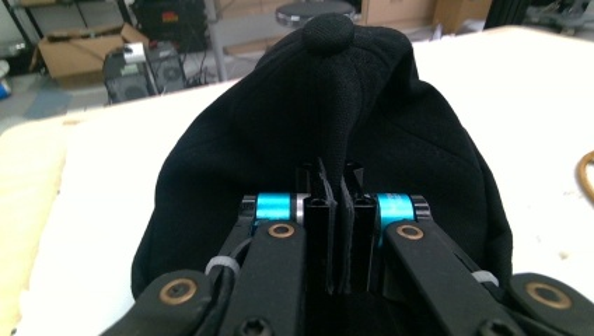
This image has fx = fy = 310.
Query: Distance from camera: which is greater, the spot at pixel 30,311 or the spot at pixel 475,188?
Result: Looking at the spot at pixel 30,311 and the spot at pixel 475,188, the one further back is the spot at pixel 30,311.
Query: Depth to the spot at pixel 276,209, please. (Unit: cm) A rough figure will do.
Result: The z-distance from the camera to the spot at pixel 276,209 is 9 centimeters.
Query: From the camera, how far is the spot at pixel 493,195 (cm)? A rough figure will do.
Result: The z-distance from the camera to the spot at pixel 493,195 is 14 centimeters.
